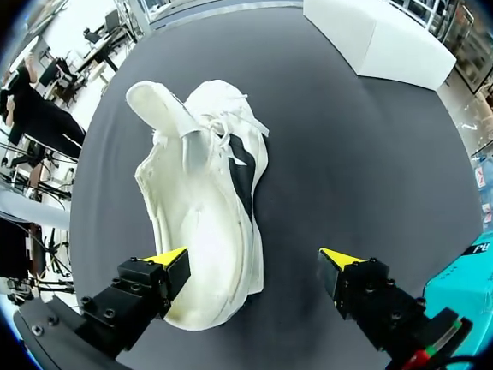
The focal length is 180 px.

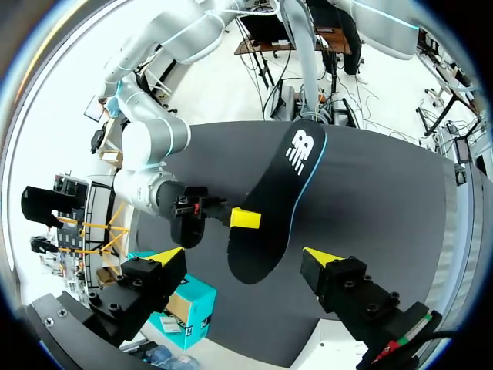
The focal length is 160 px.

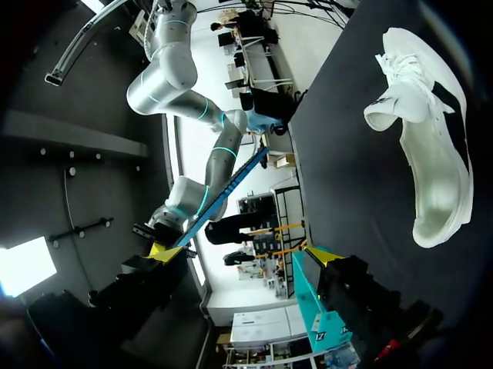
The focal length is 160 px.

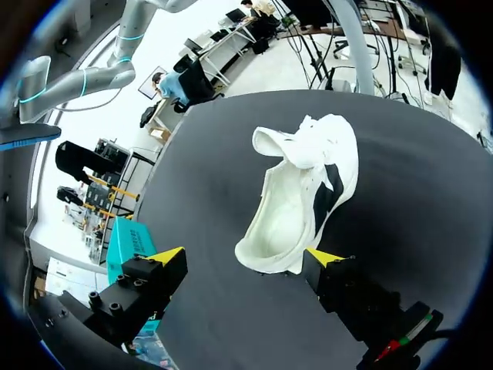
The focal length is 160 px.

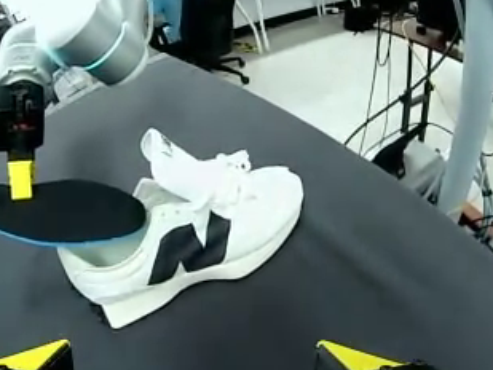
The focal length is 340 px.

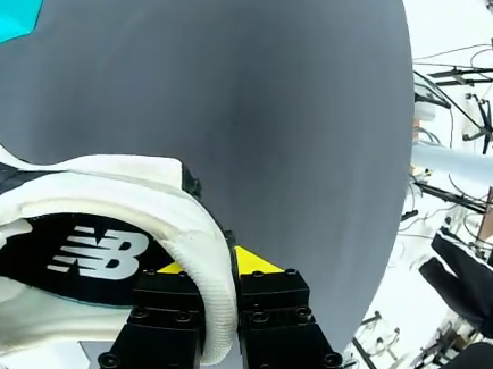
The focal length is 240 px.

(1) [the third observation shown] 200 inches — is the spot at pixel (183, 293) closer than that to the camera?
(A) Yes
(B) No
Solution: A
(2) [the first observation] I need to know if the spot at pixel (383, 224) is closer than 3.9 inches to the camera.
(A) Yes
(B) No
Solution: B
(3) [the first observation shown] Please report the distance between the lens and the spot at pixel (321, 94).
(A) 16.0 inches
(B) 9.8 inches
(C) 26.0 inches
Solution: B
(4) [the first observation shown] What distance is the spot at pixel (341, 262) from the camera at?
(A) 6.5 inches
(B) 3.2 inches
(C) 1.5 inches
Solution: B
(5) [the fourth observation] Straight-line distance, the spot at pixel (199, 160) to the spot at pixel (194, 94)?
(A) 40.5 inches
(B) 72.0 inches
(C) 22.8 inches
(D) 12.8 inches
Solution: B
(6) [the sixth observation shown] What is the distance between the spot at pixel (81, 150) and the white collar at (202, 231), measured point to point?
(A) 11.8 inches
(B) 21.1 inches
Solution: A
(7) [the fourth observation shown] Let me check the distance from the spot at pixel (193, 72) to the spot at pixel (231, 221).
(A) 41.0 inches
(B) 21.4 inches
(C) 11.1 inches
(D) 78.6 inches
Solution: D
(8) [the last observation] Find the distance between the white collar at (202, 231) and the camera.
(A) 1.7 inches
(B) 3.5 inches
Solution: B
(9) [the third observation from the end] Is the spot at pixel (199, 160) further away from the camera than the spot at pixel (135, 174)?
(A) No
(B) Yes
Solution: A
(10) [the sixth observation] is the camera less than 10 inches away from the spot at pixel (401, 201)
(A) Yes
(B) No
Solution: B
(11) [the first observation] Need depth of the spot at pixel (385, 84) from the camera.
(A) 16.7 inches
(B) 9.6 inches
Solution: B
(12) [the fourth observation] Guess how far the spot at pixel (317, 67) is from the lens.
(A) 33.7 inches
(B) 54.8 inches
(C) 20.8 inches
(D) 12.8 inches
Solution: A
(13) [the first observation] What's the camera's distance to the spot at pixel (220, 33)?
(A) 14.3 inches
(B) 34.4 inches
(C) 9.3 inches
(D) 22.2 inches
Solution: A
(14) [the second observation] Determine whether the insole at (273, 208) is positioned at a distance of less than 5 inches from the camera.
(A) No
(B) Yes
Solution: A
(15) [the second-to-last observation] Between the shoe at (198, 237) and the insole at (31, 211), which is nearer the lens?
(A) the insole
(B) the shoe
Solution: A
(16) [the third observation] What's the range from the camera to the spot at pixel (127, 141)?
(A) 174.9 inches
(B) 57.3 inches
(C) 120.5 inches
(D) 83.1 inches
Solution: D
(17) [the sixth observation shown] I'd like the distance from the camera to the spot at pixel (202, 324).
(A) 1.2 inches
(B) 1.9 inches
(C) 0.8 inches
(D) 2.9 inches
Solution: D
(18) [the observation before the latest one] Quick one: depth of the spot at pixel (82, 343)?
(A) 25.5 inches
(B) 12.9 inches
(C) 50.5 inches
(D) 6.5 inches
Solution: B
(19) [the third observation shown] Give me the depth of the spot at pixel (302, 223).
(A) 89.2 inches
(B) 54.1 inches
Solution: A
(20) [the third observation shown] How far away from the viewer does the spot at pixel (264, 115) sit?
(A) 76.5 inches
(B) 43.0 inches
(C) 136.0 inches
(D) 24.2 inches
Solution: A
